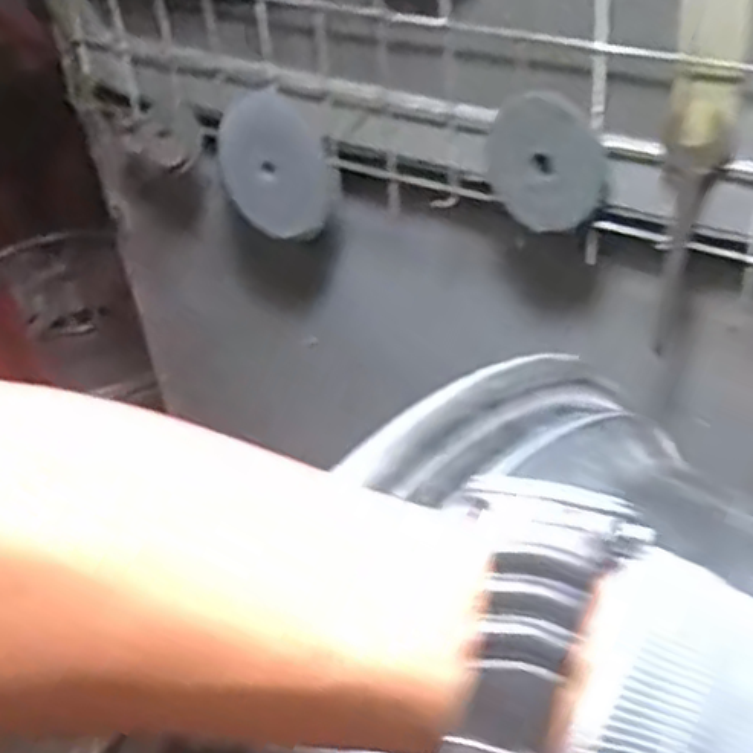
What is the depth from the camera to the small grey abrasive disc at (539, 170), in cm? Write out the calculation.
Edges: (547, 91), (547, 233)
Physical size across the view ≈ 9.3 cm
Size in the image = 233 - 91 = 142 px
Focal length ≈ 960 px
Distance = focal length · physical size / size in the image = 960 · 9.3 / 142 = 62.9 cm
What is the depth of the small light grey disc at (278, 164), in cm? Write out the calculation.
Edges: (273, 89), (273, 239)
Physical size across the view ≈ 11.8 cm
Size in the image = 239 - 89 = 150 px
Distance = focal length · physical size / size in the image = 960 · 11.8 / 150 = 75.5 cm
